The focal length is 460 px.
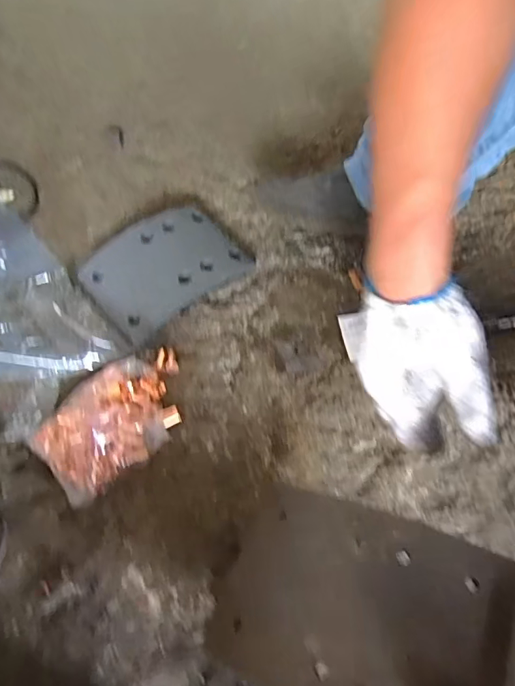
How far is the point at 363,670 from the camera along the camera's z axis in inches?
10.07

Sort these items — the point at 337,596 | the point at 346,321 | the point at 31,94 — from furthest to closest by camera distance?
the point at 31,94 > the point at 346,321 > the point at 337,596

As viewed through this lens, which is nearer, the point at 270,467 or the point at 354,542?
the point at 354,542

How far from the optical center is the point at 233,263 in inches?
23.03

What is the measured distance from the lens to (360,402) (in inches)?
19.78

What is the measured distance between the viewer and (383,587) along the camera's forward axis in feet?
0.928

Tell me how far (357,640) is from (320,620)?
0.085 feet

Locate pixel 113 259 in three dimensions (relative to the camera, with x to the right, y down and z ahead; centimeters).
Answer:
(-17.7, -10.3, 58.3)

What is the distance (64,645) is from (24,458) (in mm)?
182

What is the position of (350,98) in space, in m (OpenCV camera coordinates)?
(0.159, -0.412, 0.789)

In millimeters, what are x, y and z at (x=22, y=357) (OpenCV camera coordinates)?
(-244, 16, 488)

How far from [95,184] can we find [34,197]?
0.092 m

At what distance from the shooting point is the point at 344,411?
0.497 metres

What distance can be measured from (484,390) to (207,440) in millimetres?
283

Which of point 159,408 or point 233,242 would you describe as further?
point 233,242

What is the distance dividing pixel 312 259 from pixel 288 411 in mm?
222

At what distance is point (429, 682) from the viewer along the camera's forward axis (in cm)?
24.5

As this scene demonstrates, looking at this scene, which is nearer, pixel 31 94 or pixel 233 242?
pixel 233 242

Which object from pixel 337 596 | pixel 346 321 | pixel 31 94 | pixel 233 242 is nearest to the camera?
pixel 337 596

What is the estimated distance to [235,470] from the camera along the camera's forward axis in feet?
1.533

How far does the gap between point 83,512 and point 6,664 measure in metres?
0.138

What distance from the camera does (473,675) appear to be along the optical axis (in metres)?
0.243

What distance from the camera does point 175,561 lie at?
0.428m
